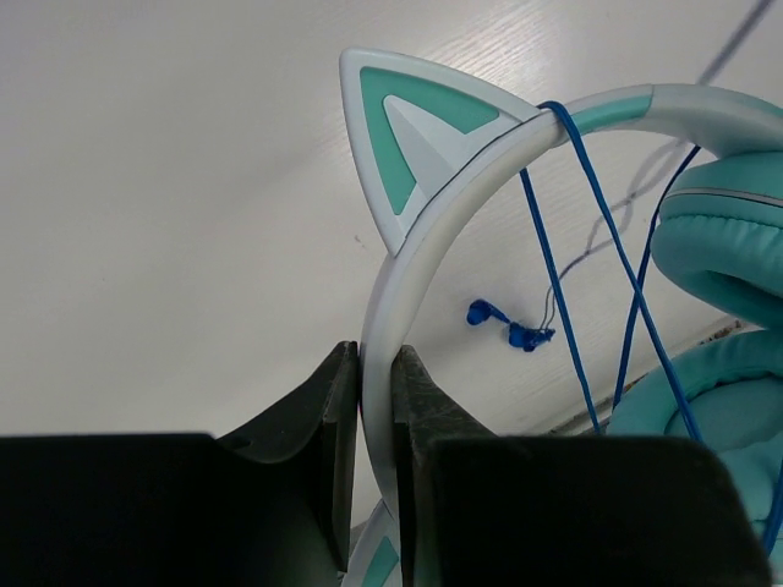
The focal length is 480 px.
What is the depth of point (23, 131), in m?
0.357
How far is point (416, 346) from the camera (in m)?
0.360
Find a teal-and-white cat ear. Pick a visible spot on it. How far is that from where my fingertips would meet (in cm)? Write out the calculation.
Where the fingertips would meet: pixel (376, 352), depth ≈ 14.9 cm
Teal-and-white cat ear: pixel (420, 116), depth ≈ 12.0 cm
Forward = object depth - fingertip depth = 12.0 - 14.9 = -2.9 cm
Right of the fingertips ≈ 1.2 cm
Down from the fingertips ≈ -6.3 cm
Total distance = sqrt(forward^2 + right^2 + down^2) = sqrt((-2.9)^2 + 1.2^2 + (-6.3)^2) = 7.0 cm
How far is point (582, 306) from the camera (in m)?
0.358
